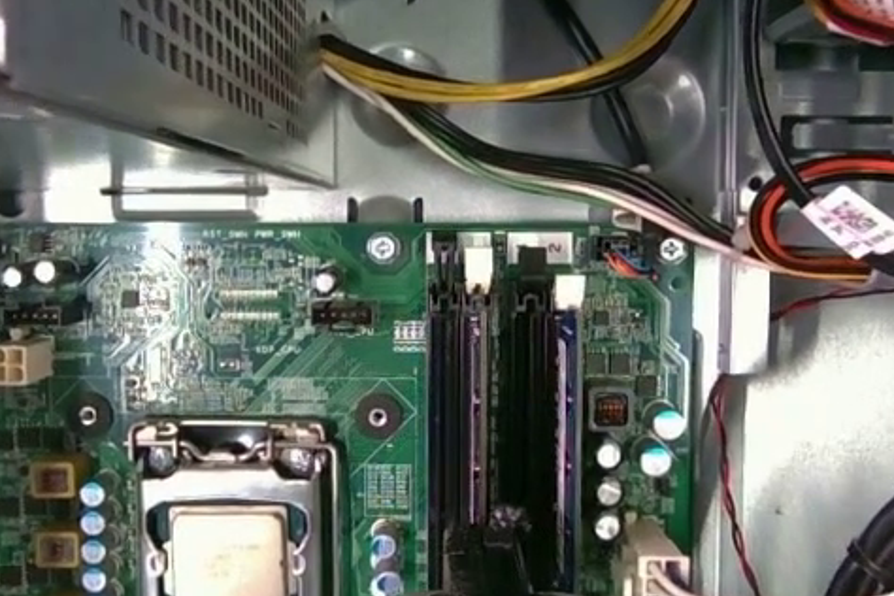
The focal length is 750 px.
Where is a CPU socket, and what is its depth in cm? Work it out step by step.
Pixel: (238, 493)
Endpoints: (141, 545), (337, 531)
Apparent size = √((337 - 141)² + (545 - 531)²) = 196 px
True size ≈ 4.9 cm
Distance = focal length × true size / apparent size = 750 × 4.9 / 196 = 18.8 cm
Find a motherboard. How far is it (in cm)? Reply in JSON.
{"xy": [125, 442], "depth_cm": 19.0}
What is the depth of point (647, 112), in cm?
19.7
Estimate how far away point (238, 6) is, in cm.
10.7
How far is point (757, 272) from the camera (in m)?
0.19
